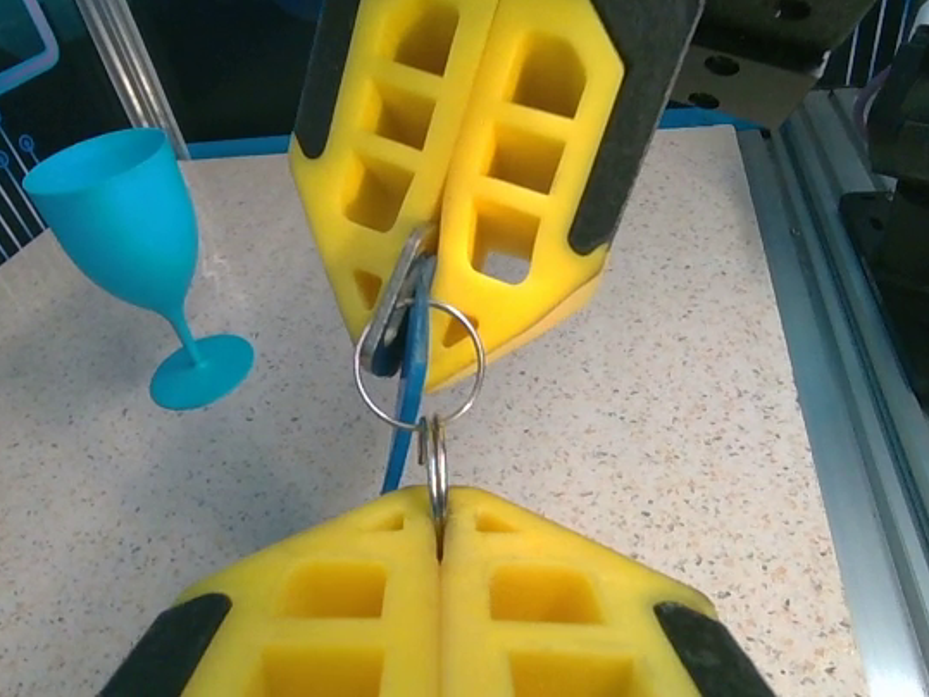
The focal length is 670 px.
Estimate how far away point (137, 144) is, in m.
0.41
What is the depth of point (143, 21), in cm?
79.4
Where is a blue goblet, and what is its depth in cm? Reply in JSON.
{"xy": [112, 197], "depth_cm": 35.2}
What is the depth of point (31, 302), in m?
0.60
